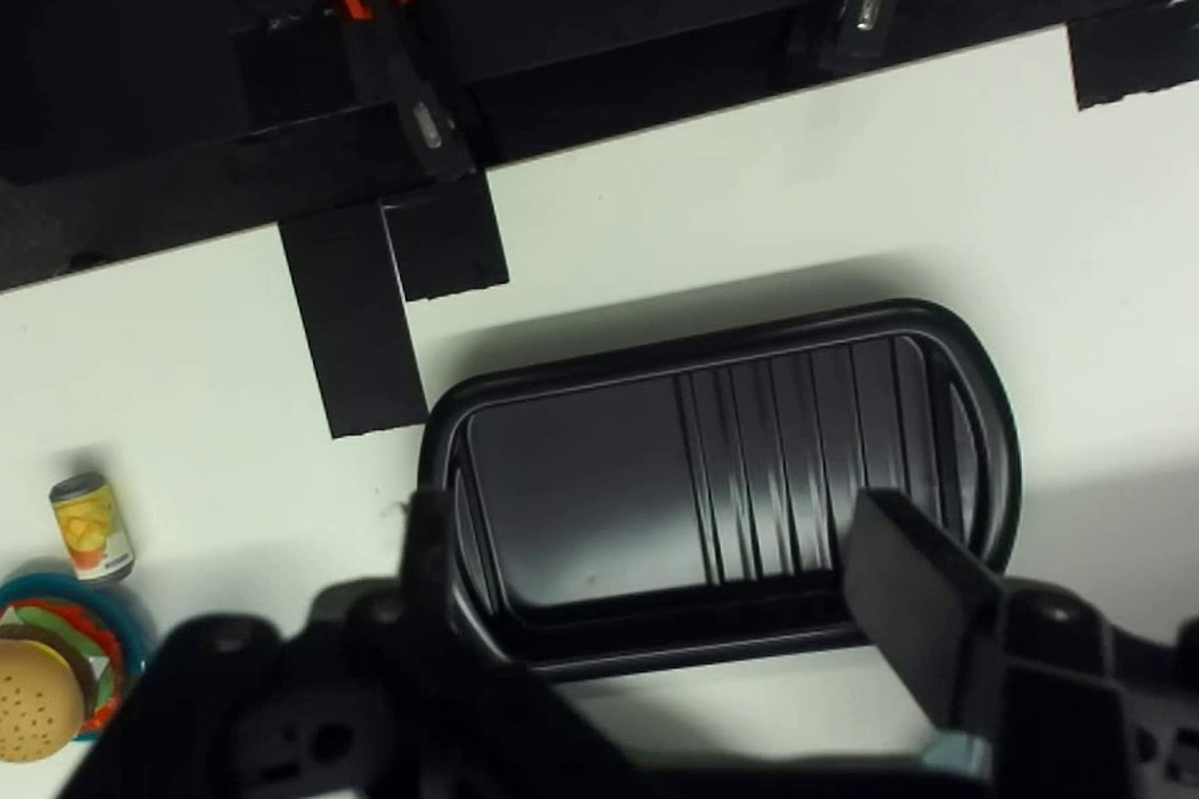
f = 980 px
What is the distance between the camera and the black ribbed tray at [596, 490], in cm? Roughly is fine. Estimated at 47 centimetres.
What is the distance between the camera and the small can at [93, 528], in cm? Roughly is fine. Estimated at 50 centimetres.
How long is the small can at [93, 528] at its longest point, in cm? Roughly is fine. Probably 6 centimetres.
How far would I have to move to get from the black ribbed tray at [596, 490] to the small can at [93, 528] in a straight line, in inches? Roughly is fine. Around 10 inches, point to point.
